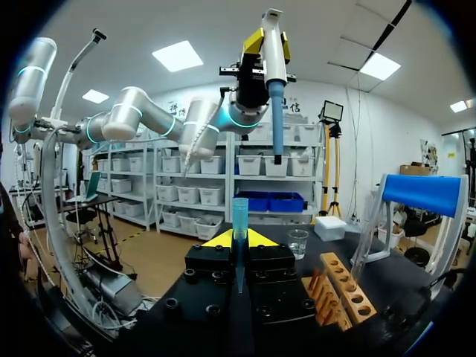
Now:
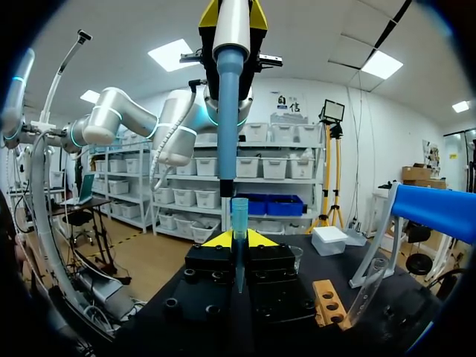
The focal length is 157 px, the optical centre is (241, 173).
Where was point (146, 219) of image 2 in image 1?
[150, 216]
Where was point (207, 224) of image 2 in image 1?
[211, 221]
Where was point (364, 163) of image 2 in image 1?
[362, 161]
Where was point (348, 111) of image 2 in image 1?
[347, 112]
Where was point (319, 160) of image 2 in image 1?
[319, 158]
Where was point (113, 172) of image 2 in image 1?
[116, 171]
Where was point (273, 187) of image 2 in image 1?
[274, 185]
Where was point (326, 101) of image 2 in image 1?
[326, 102]
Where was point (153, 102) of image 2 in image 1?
[156, 101]
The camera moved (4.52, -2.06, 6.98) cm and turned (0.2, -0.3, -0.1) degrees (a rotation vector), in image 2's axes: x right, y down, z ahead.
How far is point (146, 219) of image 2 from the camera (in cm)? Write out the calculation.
Same point in image 1: (150, 216)
Lens distortion: too large to triangulate
Depth by eye ≈ 221.7 cm
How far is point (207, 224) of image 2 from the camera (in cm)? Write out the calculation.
Same point in image 1: (211, 221)
Lens distortion: small
Without the rotation = (211, 221) rotated by (-0.2, 0.3, 0.1) degrees = (212, 222)
Disparity in x = 212 - 207 = 5 px, too small to triangulate
Depth by eye ≈ 204.1 cm
